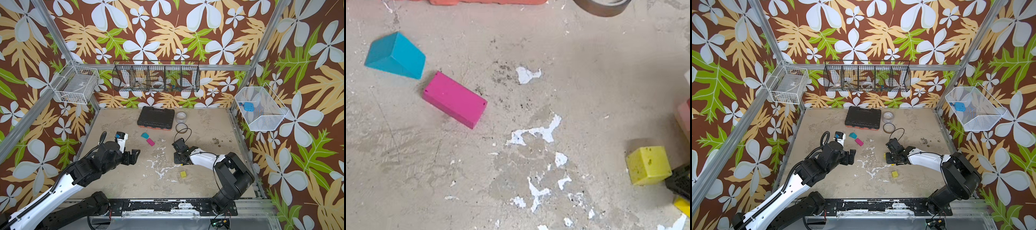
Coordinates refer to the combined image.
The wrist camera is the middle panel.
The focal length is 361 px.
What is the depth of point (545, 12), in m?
0.45
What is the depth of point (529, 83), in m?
0.40
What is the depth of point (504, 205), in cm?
34.4
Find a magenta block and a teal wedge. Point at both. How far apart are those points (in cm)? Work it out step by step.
Magenta block: pixel (454, 100), depth: about 36.0 cm
Teal wedge: pixel (395, 57), depth: about 35.3 cm
Gap across the image: about 6.9 cm
Depth gap = 36.0 - 35.3 = 0.7 cm
Total distance = sqrt(gap across the image^2 + depth gap^2) = sqrt(6.9^2 + 0.7^2) = 6.9 cm
